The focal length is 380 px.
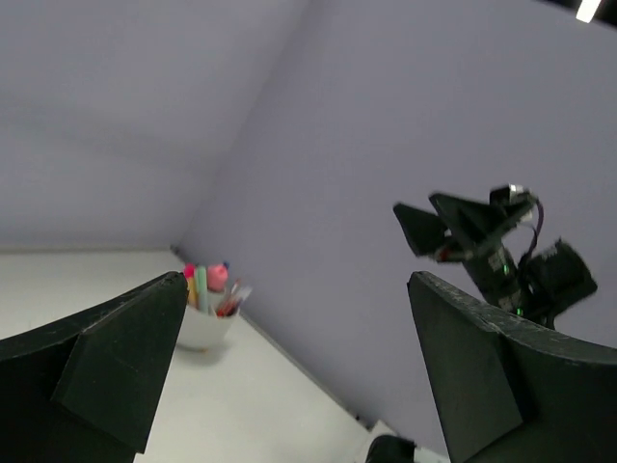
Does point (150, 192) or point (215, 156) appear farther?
point (215, 156)

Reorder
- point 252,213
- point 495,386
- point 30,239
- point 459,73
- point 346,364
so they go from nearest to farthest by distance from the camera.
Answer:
point 495,386, point 30,239, point 459,73, point 346,364, point 252,213

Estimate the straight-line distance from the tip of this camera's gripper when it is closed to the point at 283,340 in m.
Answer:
0.863

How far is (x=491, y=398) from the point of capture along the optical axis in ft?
0.275

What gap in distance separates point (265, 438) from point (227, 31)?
32.39 inches

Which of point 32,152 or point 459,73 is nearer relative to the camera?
point 32,152

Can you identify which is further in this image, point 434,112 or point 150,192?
point 150,192

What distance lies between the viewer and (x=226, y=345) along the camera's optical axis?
0.811m

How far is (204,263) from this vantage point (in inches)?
42.60

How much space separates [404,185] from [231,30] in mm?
517

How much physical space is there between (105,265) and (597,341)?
1.005m

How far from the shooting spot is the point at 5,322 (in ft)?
1.811

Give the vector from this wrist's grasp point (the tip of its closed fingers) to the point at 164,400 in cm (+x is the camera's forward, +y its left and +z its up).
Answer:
(44.2, 22.6, -24.2)

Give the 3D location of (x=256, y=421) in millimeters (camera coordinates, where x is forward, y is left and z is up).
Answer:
(665, 96, -326)

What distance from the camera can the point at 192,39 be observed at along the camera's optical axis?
771 mm

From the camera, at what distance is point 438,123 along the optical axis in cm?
82.7

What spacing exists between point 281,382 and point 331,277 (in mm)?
268

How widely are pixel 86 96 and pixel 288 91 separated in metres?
0.482

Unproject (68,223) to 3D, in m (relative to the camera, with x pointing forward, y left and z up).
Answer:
(0.797, 0.517, 0.029)

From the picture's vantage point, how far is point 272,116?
39.39 inches

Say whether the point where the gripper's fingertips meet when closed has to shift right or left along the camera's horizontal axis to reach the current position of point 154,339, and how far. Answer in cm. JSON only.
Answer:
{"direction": "left", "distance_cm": 4.5}

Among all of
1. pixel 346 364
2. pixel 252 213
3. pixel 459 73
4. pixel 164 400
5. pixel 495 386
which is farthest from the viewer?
pixel 252 213

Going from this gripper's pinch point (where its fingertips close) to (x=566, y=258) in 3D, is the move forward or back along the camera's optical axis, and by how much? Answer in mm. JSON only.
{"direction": "forward", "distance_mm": 306}

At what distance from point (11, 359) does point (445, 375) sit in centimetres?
10.6

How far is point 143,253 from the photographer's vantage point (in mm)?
959

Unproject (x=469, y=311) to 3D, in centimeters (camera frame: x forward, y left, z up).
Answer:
(9.8, -4.1, -1.9)

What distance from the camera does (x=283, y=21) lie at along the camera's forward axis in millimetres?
931
